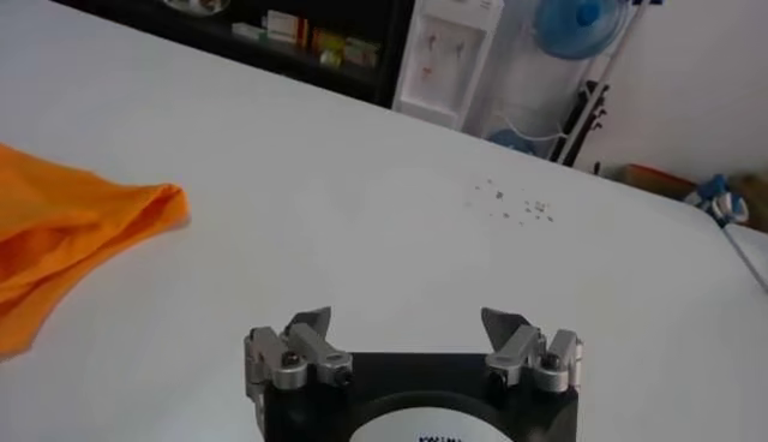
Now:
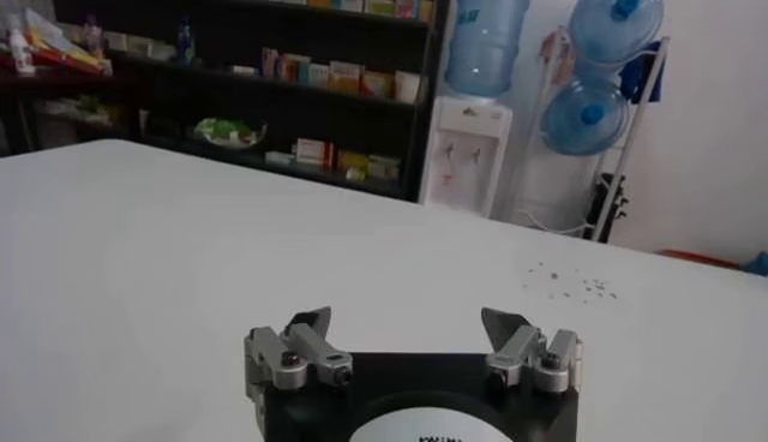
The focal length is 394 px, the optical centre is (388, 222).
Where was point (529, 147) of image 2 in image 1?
[517, 44]
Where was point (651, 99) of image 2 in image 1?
[652, 1]
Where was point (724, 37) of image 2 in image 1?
out of view
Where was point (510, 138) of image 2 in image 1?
[498, 33]
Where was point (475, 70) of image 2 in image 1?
out of view
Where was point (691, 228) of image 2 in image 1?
[661, 145]
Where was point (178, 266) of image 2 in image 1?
[118, 163]
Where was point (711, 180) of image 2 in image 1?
[692, 97]
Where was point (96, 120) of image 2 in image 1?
out of view
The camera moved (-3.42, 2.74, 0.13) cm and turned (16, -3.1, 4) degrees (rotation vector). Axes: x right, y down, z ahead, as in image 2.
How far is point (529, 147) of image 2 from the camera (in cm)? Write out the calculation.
Same point in image 1: (517, 44)
Lens distortion: small
Corrected for the turn = (517, 44) rotated by (-16, 3.1, -4) degrees = (521, 154)
Parallax in x = 521 - 529 = -8 px, too small to triangulate
Depth ≈ 180.7 cm
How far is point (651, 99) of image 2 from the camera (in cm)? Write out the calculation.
Same point in image 1: (652, 1)
Lens distortion: small
Corrected for the turn = (652, 1) rotated by (-16, 3.1, -4) degrees = (641, 108)
Parallax in x = 641 - 651 = -10 px
Pixels from centre = 641 - 388 = 253 px
Depth = (focal length * move right - pixels from centre * move ahead) / parallax = (394 * (-3.42) - 253 * 0.13) / (-10) = (-1347.48 - 32.89) / (-10) = -1380.37 / (-10) = 138.0 cm
